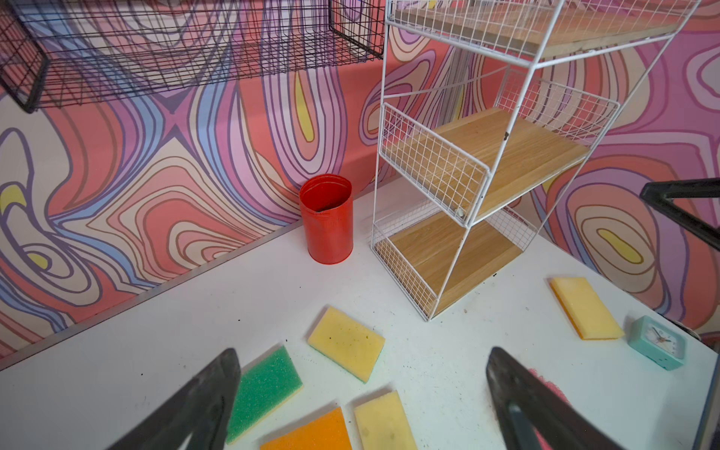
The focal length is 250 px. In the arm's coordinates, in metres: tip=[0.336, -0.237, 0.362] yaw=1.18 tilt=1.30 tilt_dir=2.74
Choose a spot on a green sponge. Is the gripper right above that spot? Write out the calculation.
Green sponge: pixel (271, 381)
Spot straight below the gripper: below the picture
Offset right in the picture ≈ -0.122 m
Offset up in the picture ≈ 0.096 m
Picture right, in the arm's axes = (cos(yaw), sin(yaw)) = (cos(1.18), sin(1.18)) = (0.381, 0.925)
Picture up, in the arm's axes = (-sin(yaw), cos(yaw)) = (-0.925, 0.381)
Move = offset right * picture right + offset up * picture up = -0.122 * (0.381, 0.925) + 0.096 * (-0.925, 0.381) = (-0.135, -0.076) m
Goal = tip + move = (0.336, -0.237) + (-0.135, -0.076) = (0.201, -0.313) m
Distance to move = sqrt((-0.135)^2 + (-0.076)^2) = 0.155 m
Lined up (within 0.02 m)? 0.155 >= 0.02, so no
